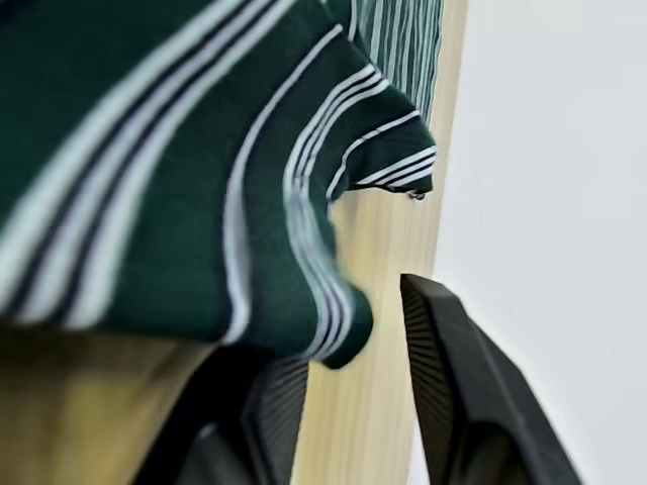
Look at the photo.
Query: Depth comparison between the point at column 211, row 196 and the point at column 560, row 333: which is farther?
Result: the point at column 560, row 333
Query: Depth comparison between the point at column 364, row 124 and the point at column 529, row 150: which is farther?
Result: the point at column 529, row 150
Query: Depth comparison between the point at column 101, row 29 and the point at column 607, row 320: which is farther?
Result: the point at column 607, row 320
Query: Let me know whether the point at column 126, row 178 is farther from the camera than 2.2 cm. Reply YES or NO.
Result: YES
